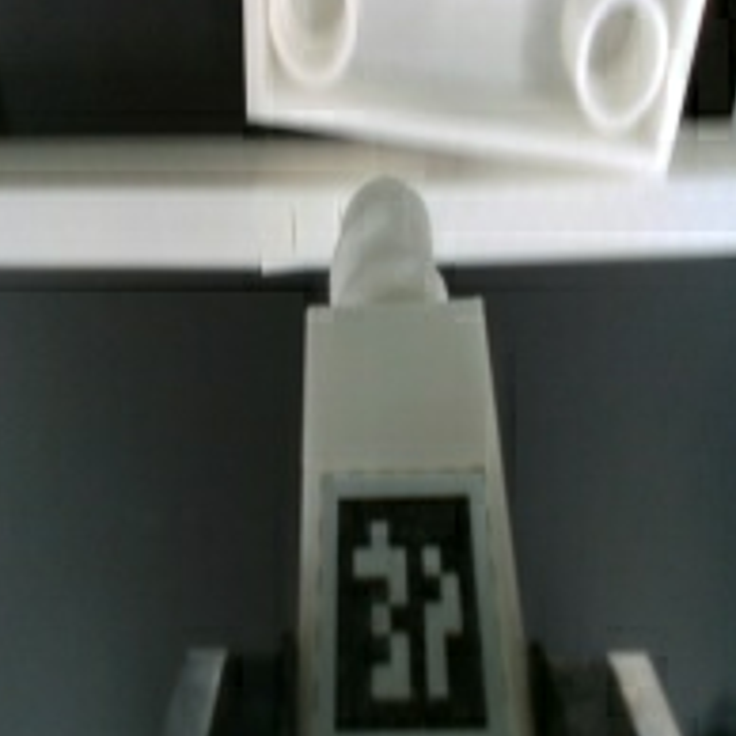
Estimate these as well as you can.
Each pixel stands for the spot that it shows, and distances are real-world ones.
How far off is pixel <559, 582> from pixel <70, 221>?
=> 27.3 centimeters
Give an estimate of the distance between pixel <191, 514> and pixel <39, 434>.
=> 8.2 centimeters
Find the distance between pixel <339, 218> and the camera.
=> 24.3 centimeters
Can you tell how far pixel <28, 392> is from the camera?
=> 31.5 centimeters
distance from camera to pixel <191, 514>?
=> 34.0 centimeters
